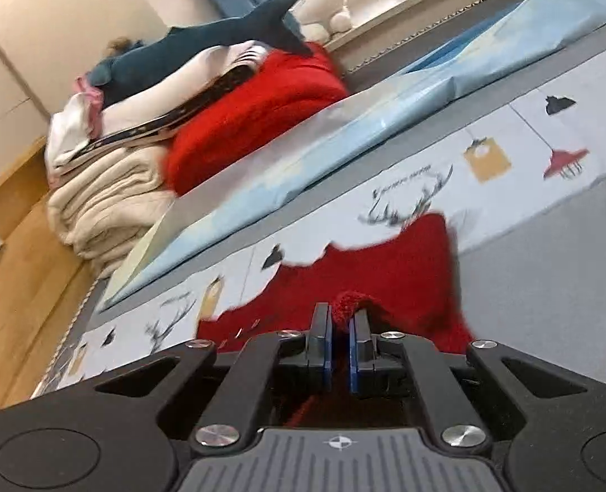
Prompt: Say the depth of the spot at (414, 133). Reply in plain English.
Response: The range from the camera to the spot at (414, 133) is 32 in.

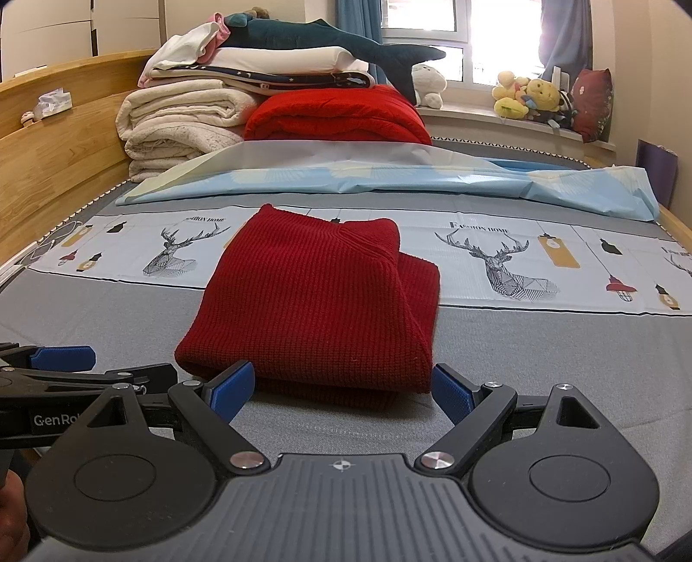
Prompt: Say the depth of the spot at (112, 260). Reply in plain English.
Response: The range from the camera to the spot at (112, 260) is 23 in.

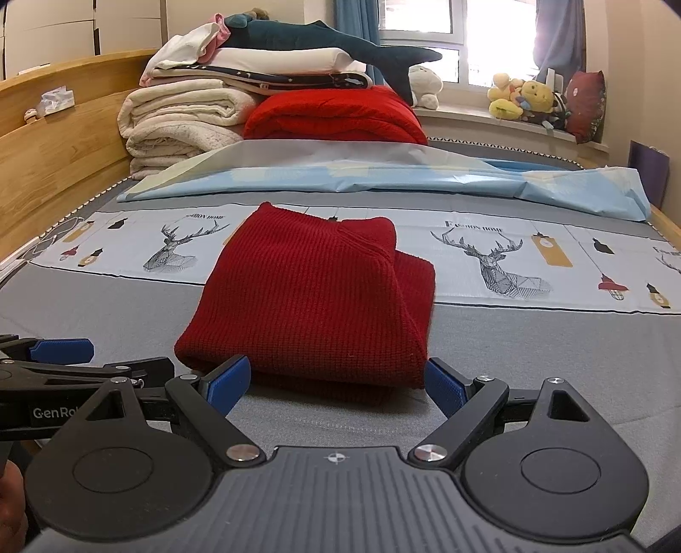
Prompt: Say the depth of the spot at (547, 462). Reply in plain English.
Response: The range from the camera to the spot at (547, 462) is 2 in.

